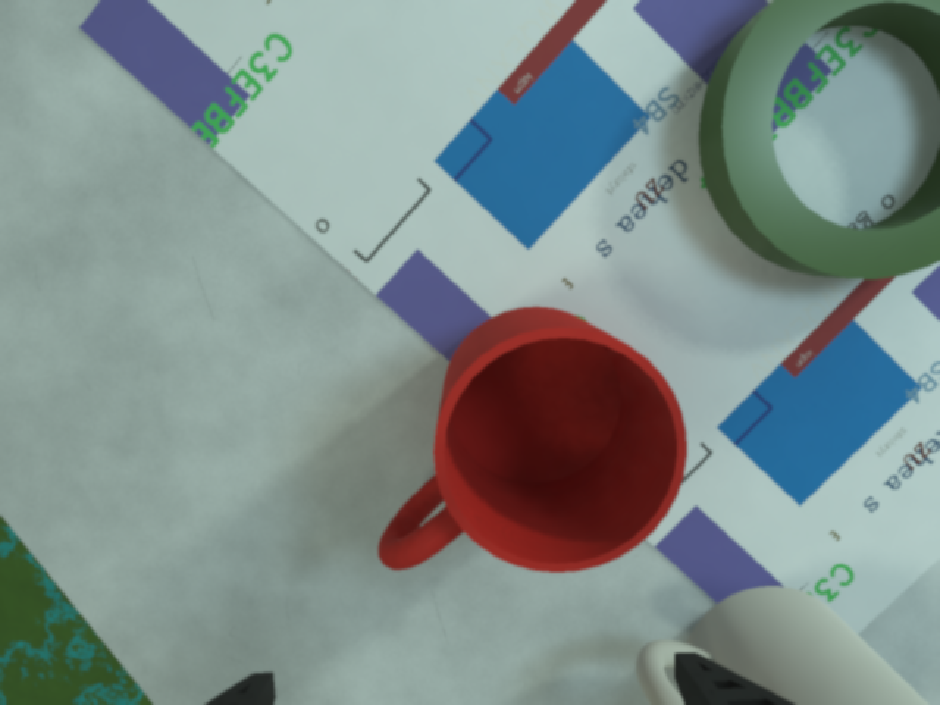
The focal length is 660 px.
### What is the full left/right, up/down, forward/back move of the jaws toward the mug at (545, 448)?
right 3.2 cm, then up 0.5 cm, then forward 13.3 cm

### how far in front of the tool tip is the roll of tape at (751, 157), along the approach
11.4 cm

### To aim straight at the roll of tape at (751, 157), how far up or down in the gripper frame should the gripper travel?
up 11.7 cm

